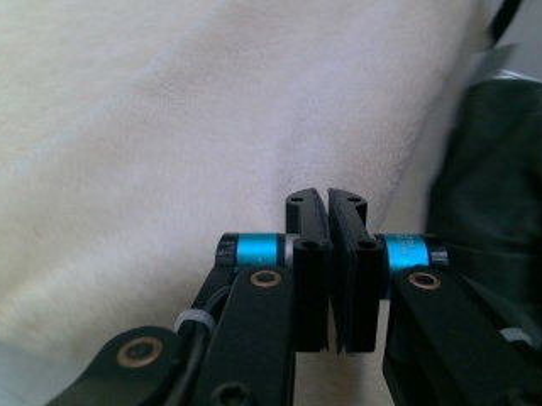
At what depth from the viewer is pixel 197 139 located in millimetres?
208

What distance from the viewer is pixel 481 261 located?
0.799ft

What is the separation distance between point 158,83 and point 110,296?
0.455 feet

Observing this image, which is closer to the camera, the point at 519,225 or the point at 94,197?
the point at 94,197

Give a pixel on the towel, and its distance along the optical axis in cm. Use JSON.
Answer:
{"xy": [138, 127], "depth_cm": 20.9}

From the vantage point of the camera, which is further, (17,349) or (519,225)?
(519,225)

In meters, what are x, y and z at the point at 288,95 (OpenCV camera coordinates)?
(0.011, -0.066, 0.225)

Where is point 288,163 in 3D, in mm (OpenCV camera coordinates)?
(10, -21, 194)

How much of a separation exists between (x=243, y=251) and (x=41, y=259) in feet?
0.413

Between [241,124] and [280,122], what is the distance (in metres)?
0.023

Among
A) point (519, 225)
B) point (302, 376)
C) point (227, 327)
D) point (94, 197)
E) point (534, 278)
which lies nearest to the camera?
point (227, 327)

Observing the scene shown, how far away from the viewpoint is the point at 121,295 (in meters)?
0.149

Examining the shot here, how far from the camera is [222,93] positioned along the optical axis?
9.00 inches

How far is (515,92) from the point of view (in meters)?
0.288

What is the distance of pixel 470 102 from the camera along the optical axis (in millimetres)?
287

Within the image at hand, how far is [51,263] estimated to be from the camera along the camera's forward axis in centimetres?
16.7

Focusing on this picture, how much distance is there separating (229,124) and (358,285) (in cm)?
15.5

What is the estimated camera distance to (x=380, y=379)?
130mm
